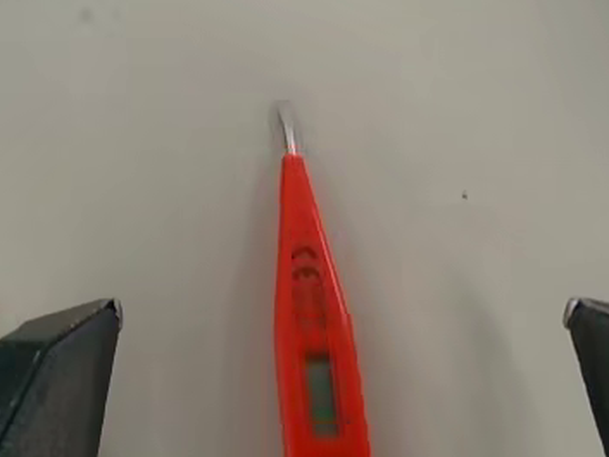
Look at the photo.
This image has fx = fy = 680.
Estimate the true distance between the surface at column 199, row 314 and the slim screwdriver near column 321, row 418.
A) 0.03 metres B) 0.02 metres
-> A
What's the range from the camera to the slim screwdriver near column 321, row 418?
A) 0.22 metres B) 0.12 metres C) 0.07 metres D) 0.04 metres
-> B
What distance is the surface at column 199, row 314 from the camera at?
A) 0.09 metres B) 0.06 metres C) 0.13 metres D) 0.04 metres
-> C
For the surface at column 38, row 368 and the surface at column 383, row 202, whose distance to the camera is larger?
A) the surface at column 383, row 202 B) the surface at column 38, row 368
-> A
